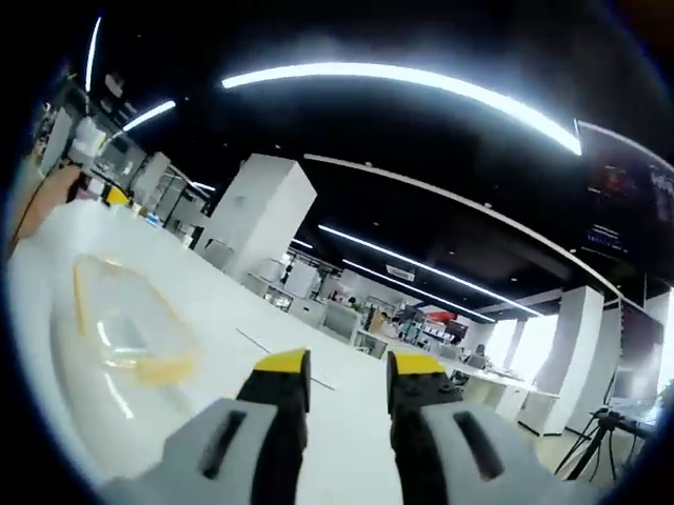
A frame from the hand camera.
Estimate, in the real 3D scene, the distance from point (483, 354) to point (484, 316).
Answer:
1.21 m.
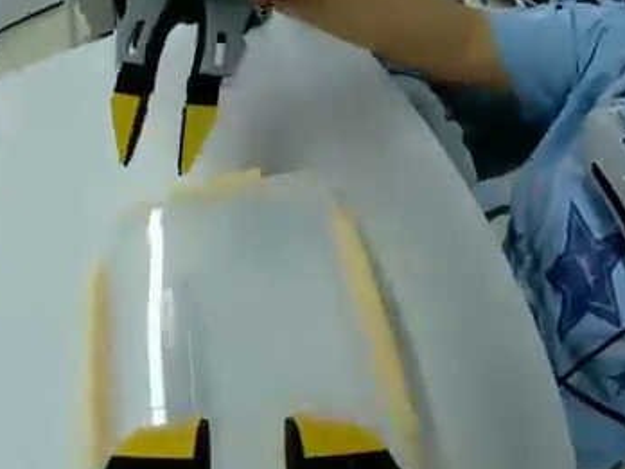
Estimate, in the real 3D scene, the distance from point (545, 239) to point (413, 180).
Answer:
0.15 m.
